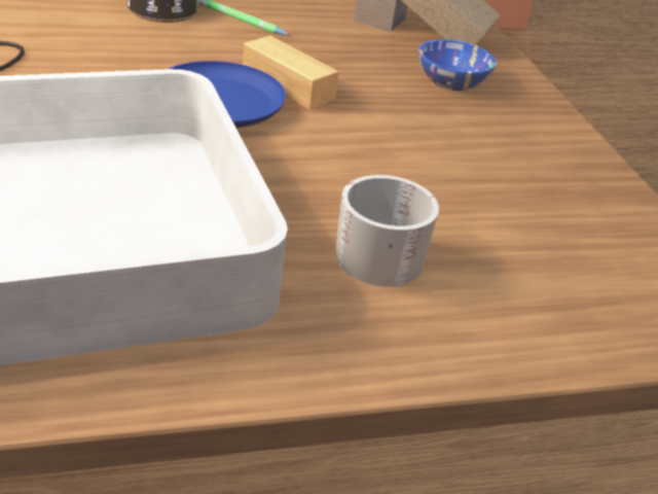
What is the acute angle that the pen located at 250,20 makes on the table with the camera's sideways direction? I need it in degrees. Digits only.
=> 34
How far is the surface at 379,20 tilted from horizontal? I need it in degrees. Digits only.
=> 90
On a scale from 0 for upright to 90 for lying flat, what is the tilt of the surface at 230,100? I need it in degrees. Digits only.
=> 90
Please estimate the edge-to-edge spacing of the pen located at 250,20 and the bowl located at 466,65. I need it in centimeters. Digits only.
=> 15.9
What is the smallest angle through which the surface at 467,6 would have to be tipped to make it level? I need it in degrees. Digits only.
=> 27
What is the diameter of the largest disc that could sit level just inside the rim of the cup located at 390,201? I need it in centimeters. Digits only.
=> 6.8
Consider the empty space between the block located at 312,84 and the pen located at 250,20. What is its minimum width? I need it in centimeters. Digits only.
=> 7.8
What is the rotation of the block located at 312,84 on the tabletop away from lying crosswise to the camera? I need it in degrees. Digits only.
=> 44
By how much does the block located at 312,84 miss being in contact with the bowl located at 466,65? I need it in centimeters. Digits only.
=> 11.4
